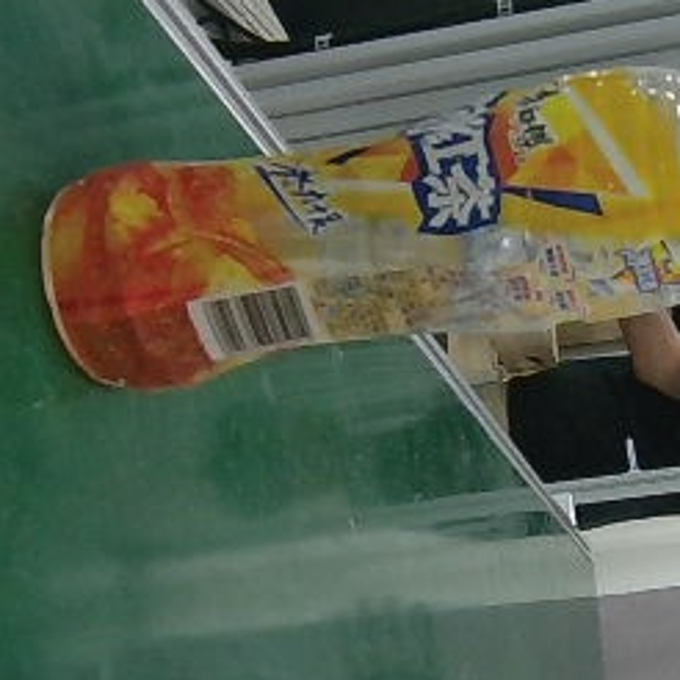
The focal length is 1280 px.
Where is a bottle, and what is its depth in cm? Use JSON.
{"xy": [595, 192], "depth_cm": 33.5}
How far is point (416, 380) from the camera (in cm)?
78.6
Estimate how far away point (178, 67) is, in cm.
45.5
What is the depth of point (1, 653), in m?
0.306
